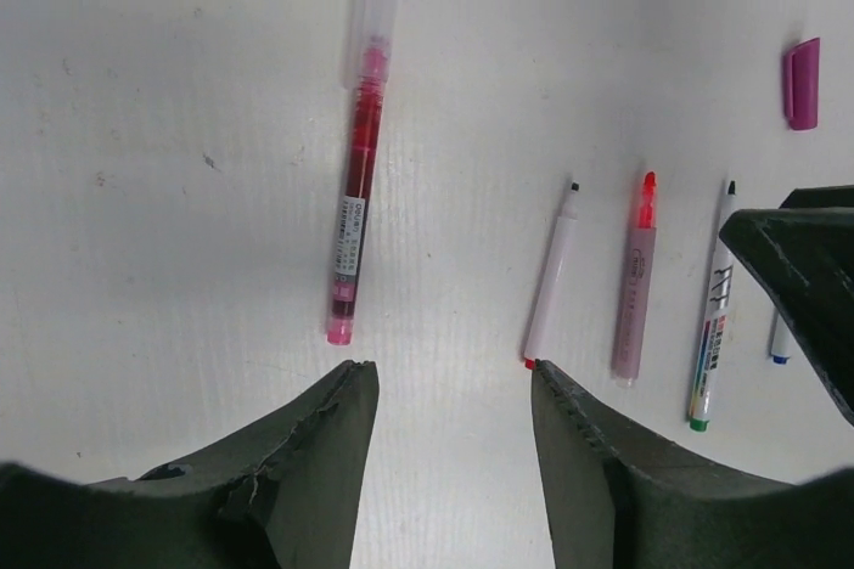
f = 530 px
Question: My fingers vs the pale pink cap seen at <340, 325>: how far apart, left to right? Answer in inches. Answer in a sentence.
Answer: Measured left/right from the fingertips, the pale pink cap seen at <340, 325> sits 1.8 in left.

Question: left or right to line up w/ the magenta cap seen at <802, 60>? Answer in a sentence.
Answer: For alignment with the magenta cap seen at <802, 60>, the direction of travel is right.

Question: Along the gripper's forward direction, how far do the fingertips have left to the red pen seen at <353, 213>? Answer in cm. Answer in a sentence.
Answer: For the fingertips to be even with the red pen seen at <353, 213>, the arm must advance 7.2 cm.

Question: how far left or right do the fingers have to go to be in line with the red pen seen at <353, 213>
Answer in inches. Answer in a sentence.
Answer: Measured left/right from the fingertips, the red pen seen at <353, 213> sits 1.5 in left.

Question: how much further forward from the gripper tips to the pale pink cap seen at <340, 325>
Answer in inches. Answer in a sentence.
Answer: For the fingertips to be even with the pale pink cap seen at <340, 325>, the arm must advance 1.7 in.

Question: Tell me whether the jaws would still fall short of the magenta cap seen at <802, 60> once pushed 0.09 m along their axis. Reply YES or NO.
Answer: YES

